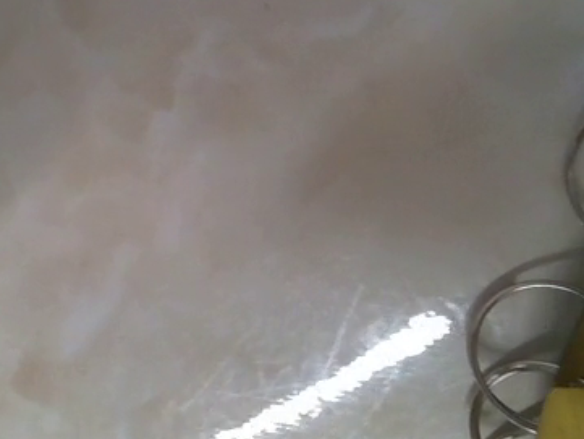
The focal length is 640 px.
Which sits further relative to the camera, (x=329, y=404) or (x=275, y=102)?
(x=329, y=404)

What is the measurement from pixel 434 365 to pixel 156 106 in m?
0.06

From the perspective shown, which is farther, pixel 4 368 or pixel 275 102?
pixel 4 368

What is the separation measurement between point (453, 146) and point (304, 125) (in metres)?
0.02

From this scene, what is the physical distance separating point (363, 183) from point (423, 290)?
0.066 ft

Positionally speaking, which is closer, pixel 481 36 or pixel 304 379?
pixel 481 36

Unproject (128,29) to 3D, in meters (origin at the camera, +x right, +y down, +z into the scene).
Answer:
(-0.025, -0.029, 0.093)

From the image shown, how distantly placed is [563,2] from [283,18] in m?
0.04

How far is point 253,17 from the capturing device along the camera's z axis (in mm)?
91

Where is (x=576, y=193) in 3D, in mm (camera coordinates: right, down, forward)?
(41, -4, 96)

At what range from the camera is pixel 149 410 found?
0.12 m

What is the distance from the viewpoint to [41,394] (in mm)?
124

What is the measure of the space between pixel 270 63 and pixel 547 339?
61 mm

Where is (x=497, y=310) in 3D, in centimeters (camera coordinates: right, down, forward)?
(3.2, 1.4, 10.4)

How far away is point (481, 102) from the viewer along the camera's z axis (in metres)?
0.09

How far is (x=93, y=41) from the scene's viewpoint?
0.10 metres

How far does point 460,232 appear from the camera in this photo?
0.329 feet

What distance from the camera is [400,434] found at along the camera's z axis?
0.12 metres

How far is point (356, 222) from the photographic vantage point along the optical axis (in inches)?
3.99

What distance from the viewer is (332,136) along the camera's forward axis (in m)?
0.10

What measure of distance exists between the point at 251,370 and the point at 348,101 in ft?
0.17
